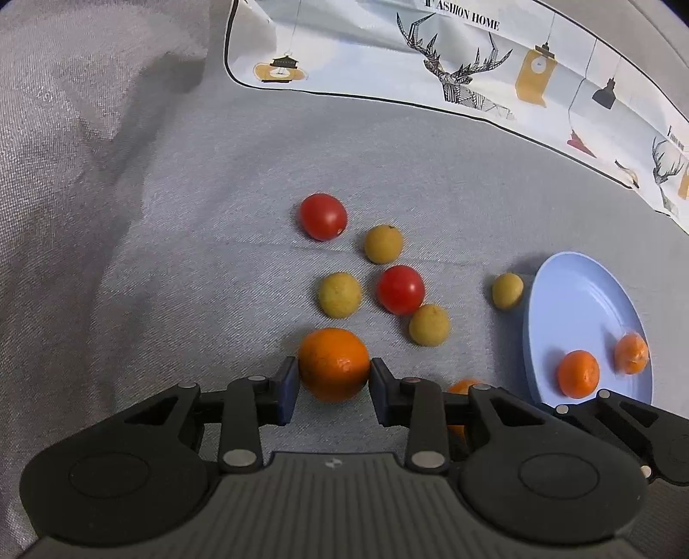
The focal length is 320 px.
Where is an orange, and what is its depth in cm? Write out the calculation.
Pixel: (333, 363)
Edges: (329, 327), (339, 401)
Size in pixels = sqrt((339 - 329)^2 + (401 - 327)^2) = 75 px
Real size ≈ 3.6 cm
Distance = focal length * real size / size in pixels = 320 * 3.6 / 75 = 15.4 cm
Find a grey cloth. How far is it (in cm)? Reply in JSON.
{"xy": [150, 259], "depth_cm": 18.3}
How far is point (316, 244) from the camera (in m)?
0.221
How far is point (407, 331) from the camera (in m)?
0.205
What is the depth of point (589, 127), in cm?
40.6
